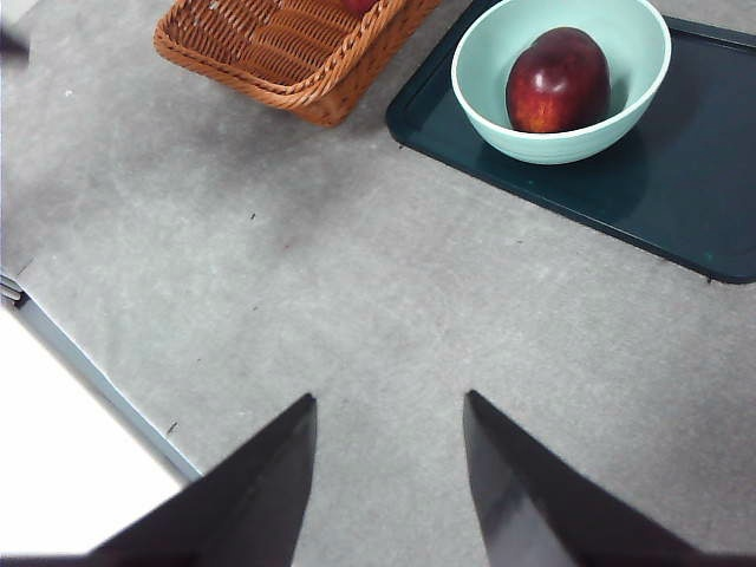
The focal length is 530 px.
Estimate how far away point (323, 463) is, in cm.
30.5
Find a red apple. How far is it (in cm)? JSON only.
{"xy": [558, 85], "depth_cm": 30.0}
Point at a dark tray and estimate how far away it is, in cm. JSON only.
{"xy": [670, 189], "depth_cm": 31.3}
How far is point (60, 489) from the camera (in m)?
0.348
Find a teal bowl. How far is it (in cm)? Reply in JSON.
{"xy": [631, 32], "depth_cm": 31.8}
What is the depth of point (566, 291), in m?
0.308
